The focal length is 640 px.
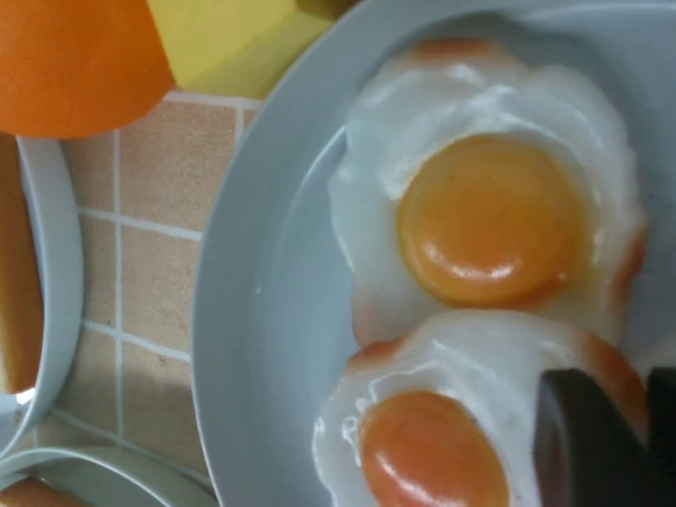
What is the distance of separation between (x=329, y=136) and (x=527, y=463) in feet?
0.270

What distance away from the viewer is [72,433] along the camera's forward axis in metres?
0.239

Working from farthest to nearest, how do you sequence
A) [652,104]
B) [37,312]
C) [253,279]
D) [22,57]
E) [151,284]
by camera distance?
[37,312]
[151,284]
[253,279]
[22,57]
[652,104]

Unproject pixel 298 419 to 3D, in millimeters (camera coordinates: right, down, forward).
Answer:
(-11, 45, 174)

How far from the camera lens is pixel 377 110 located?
0.135 metres

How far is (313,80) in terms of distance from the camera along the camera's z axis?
138mm

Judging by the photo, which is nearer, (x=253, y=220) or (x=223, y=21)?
(x=223, y=21)

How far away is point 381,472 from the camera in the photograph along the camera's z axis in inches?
5.47

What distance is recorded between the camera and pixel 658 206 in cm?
12.0

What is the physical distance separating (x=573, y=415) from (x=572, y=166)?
5.1cm

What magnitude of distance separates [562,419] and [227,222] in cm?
9.6

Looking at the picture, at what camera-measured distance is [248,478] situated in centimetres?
17.5

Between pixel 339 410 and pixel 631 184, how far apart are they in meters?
0.080

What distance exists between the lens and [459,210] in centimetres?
13.1

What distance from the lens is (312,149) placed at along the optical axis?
5.93 inches

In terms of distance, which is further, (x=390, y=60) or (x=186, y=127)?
(x=186, y=127)

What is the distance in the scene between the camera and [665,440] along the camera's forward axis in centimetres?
10.9

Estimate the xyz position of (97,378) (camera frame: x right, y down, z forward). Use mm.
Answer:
(-84, 44, 226)

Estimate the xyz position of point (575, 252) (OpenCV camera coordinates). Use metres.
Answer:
(0.046, 0.000, 0.121)

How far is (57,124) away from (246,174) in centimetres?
5.3

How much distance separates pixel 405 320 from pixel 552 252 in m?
0.038

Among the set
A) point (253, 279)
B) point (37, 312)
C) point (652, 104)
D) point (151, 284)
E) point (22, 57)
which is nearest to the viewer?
point (652, 104)
